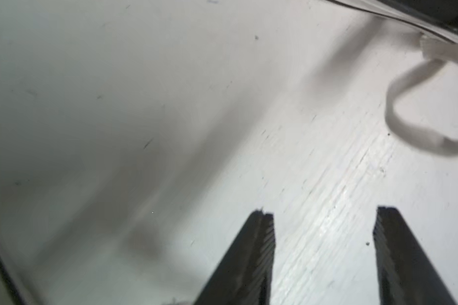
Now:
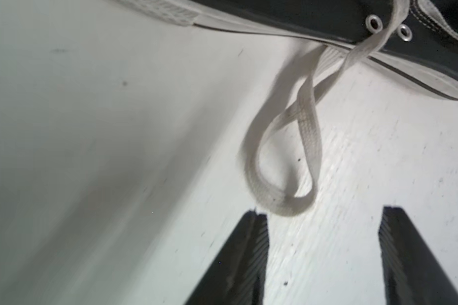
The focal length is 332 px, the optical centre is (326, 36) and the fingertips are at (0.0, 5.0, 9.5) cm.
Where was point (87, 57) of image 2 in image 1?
[230, 11]
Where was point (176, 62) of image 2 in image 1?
[296, 27]
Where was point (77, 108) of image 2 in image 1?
[219, 52]
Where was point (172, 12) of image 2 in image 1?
out of view
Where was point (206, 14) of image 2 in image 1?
out of view
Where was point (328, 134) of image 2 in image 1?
[416, 117]
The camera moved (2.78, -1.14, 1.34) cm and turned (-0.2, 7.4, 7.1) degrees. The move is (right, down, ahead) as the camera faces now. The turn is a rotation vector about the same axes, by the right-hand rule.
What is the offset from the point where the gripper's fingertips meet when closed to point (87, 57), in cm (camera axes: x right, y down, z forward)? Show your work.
In image 1: (230, 11)
Lens distortion: small
With the camera's turn undone = (230, 11) rotated by (0.2, -7.4, -7.1) degrees = (179, 24)
Disparity in x = 179 - 87 = 92 px
Pixels from centre = 179 - 326 = -147 px
Depth = (focal length * move right - pixels from centre * move ahead) / disparity = (332 * 2.78 - (-147) * 1.34) / 92 = (922.96 - (-196.98)) / 92 = 1119.94 / 92 = 12.2 cm
Right of the camera = (x - centre x) * depth / focal length = (87 - 326) * 12.2 / 332 = -8.8 cm
Down from the camera = (y - centre y) * depth / focal length = (57 - 36) * 12.2 / 332 = 0.8 cm
Offset = (right, down, depth) - fingertips = (-8.8, 0.8, 12.2) - (0.0, 5.0, 9.5) = (-8.8, -4.2, 2.7) cm
Would the fingertips close on that exact spot? no
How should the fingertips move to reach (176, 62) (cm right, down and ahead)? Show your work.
In image 1: (296, 27)
Lens distortion: small
With the camera's turn undone = (296, 27) rotated by (0.2, -7.4, -7.1) degrees = (251, 32)
Disparity in x = 251 - 176 = 75 px
Pixels from centre = 251 - 326 = -75 px
Depth = (focal length * move right - pixels from centre * move ahead) / disparity = (332 * 2.78 - (-75) * 1.34) / 75 = (922.96 - (-100.5)) / 75 = 1023.46 / 75 = 13.6 cm
Right of the camera = (x - centre x) * depth / focal length = (176 - 326) * 13.6 / 332 = -6.1 cm
Down from the camera = (y - centre y) * depth / focal length = (62 - 36) * 13.6 / 332 = 1.1 cm
Offset = (right, down, depth) - fingertips = (-6.1, 1.1, 13.6) - (0.0, 5.0, 9.5) = (-6.1, -3.9, 4.1) cm
Would the fingertips close on that exact spot? no
